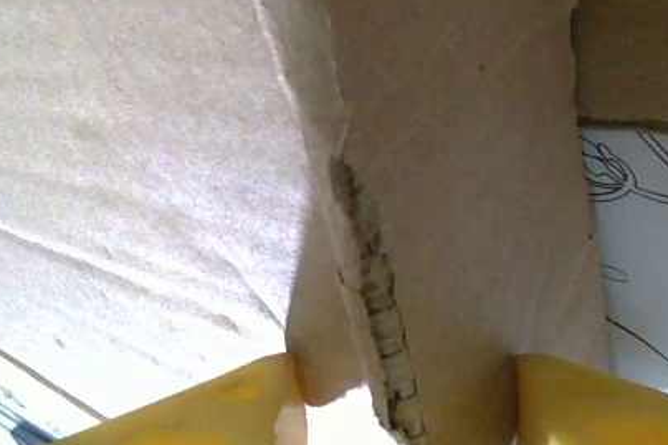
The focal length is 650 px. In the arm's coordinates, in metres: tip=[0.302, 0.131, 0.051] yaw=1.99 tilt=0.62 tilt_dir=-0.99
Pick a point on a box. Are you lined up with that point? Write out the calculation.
Box: pixel (68, 42)
Going straight down, the gripper lands at: (409, 386)
Offset right in the picture ≈ -0.071 m
Offset up in the picture ≈ 0.037 m
Picture right, in the arm's axes = (cos(yaw), sin(yaw)) = (cos(1.99), sin(1.99)) = (-0.407, 0.913)
Picture up, in the arm's axes = (-sin(yaw), cos(yaw)) = (-0.913, -0.407)
Move = offset right · picture right + offset up · picture up = -0.071 · (-0.407, 0.913) + 0.037 · (-0.913, -0.407) = (-0.005, -0.080) m
New position = tip + move = (0.302, 0.131) + (-0.005, -0.080) = (0.297, 0.051) m
Distance to move = √((-0.005)² + (-0.080)²) = 0.080 m
Lined up (within 0.02 m)? 0.080 ≥ 0.02, so no
